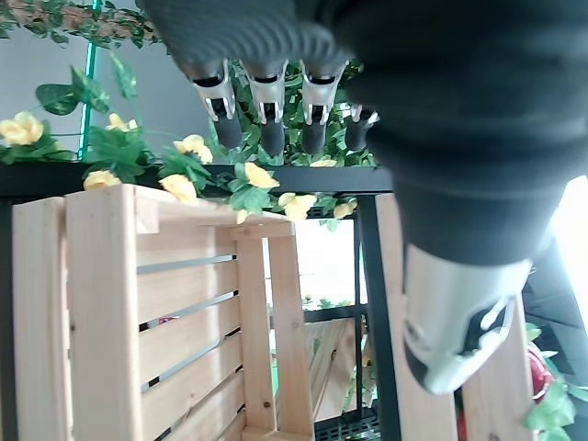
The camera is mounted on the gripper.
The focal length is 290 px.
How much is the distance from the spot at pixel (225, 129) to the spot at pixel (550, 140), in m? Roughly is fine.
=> 0.14 meters
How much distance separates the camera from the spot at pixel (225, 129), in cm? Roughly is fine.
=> Approximately 15 centimeters.
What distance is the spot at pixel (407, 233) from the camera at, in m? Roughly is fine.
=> The spot at pixel (407, 233) sits about 0.07 meters away.
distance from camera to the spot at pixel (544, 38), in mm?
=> It's 39 millimeters away.
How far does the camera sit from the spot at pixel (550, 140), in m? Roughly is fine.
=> The spot at pixel (550, 140) sits about 0.05 meters away.
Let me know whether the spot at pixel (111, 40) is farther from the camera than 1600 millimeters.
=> No
